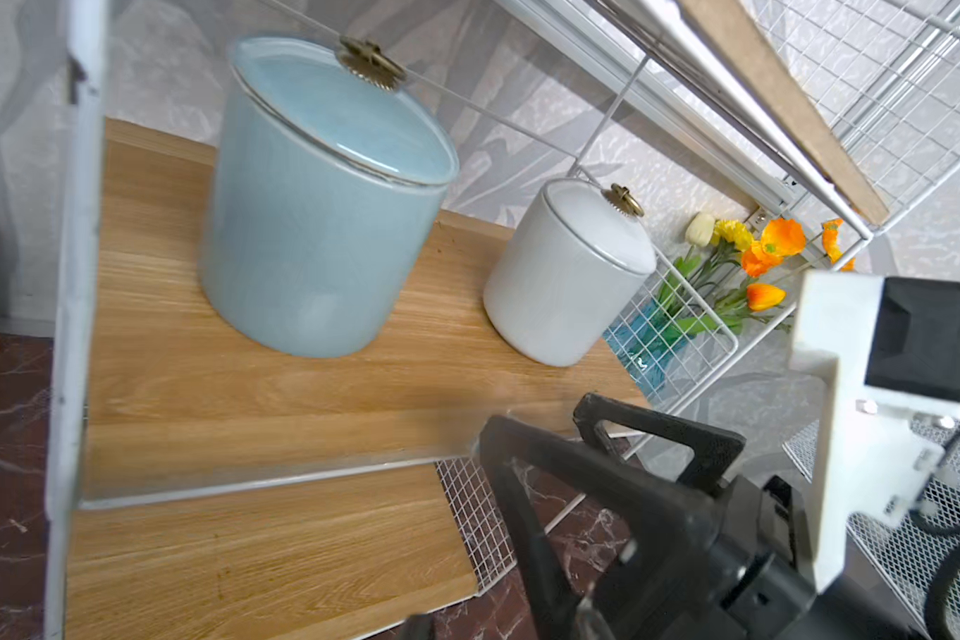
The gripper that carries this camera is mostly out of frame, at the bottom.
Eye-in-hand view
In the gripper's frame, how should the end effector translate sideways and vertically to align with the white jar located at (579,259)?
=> 1.5 in to the right; 1.0 in up
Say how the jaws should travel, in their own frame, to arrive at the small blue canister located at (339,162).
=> 2.0 in to the left; 2.9 in up; 3.7 in forward
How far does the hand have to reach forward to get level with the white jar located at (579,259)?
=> 6.8 in
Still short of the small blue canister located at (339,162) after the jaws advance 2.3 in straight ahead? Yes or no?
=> yes
